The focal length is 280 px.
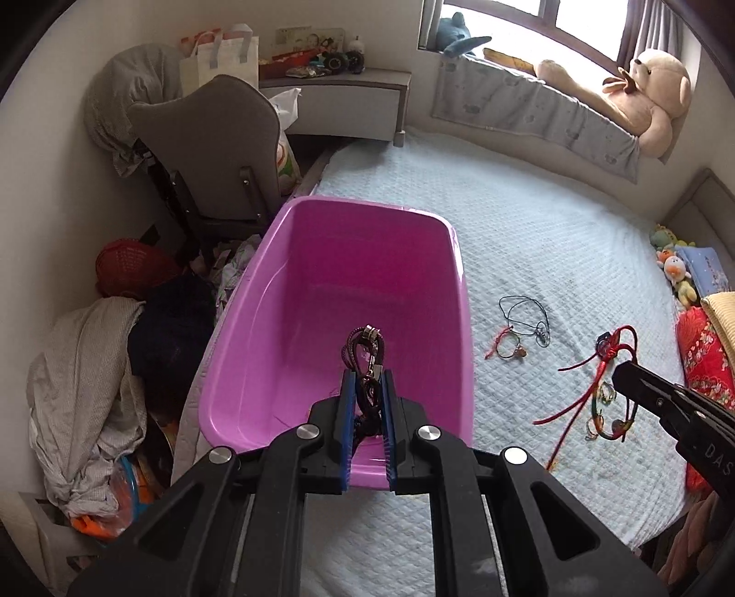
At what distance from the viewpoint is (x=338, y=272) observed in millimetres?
494

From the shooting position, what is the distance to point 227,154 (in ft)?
1.84

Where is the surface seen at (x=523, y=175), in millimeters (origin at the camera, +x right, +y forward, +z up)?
(624, 911, 529)

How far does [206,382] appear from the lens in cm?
22.4

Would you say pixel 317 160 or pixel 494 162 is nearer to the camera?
pixel 317 160

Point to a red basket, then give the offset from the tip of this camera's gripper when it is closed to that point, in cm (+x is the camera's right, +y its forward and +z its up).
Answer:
(129,267), offset (-74.5, 50.7, 16.1)

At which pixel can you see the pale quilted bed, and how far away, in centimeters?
(551, 239), 69.0 centimeters

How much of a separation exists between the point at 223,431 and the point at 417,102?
130.3 centimetres

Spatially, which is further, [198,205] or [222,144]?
[198,205]

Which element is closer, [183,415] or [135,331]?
[183,415]

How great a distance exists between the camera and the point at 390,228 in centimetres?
41.6

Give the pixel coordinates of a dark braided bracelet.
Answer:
[365,342]

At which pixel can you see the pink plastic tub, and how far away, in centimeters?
(294, 257), 42.2 centimeters

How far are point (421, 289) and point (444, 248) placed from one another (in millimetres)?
108

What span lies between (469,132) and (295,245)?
1.07m

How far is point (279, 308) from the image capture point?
392mm

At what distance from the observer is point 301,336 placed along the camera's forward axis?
46.2 cm

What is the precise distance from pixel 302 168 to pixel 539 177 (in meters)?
0.95

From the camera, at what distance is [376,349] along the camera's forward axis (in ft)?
0.44

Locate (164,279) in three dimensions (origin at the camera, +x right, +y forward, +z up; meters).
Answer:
(-0.646, 0.723, 0.087)

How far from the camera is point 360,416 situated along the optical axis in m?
0.12

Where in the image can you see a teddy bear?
[653, 97]

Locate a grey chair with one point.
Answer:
(207,138)
